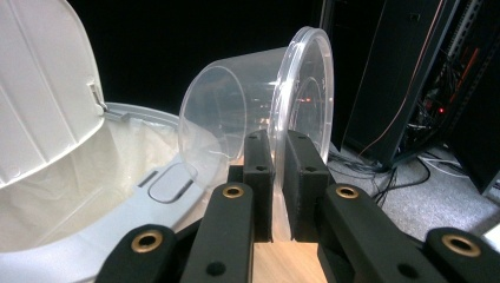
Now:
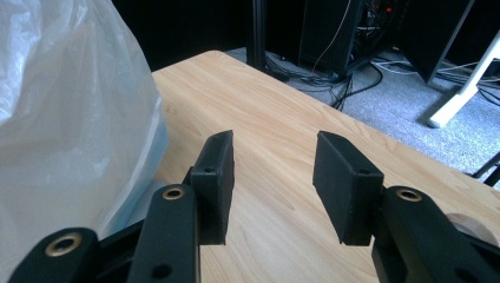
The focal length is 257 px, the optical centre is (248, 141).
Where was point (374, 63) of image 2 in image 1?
[422, 158]
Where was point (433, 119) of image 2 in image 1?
[488, 237]
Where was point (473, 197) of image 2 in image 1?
out of view
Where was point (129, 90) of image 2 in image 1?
hidden
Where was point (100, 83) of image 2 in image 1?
hidden
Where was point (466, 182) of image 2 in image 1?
out of view
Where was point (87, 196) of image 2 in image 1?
out of view
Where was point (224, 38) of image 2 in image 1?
hidden
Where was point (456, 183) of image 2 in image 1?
out of view
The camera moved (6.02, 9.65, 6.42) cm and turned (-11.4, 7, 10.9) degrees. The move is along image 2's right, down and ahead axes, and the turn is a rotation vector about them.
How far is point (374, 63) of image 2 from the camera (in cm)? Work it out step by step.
Same point in image 1: (422, 158)
Lens distortion: small
With the camera's turn undone = (422, 158) rotated by (11.4, -7, -10.9) degrees = (378, 79)
Disparity in y = 79 - 63 = 16 px
Pixels from centre = 79 - 141 = -62 px
Depth = (focal length * move down - pixels from centre * move ahead) / disparity = (257 * 9.65 - (-62) * 6.42) / 16 = (2480.05 - (-398.04)) / 16 = 2878.09 / 16 = 179.9 cm
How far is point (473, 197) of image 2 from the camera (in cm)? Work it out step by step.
Same point in image 1: out of view, so can't triangulate
Estimated depth: about 28.9 cm
